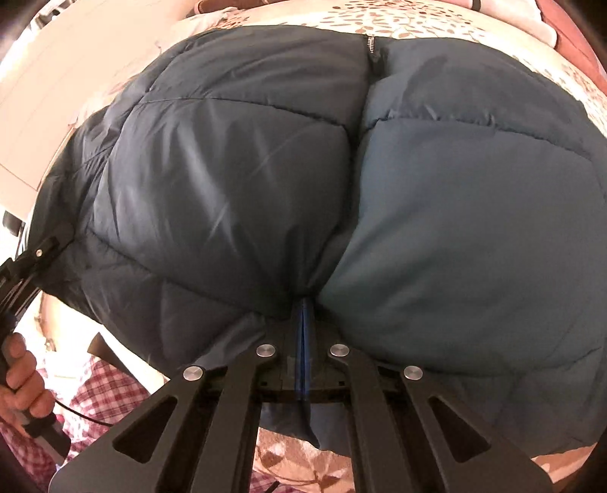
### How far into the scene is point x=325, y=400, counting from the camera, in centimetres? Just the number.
7.4

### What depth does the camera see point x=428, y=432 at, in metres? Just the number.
0.043

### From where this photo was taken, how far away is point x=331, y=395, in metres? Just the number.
0.073

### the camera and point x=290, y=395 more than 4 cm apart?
yes

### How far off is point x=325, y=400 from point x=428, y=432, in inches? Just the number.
1.6

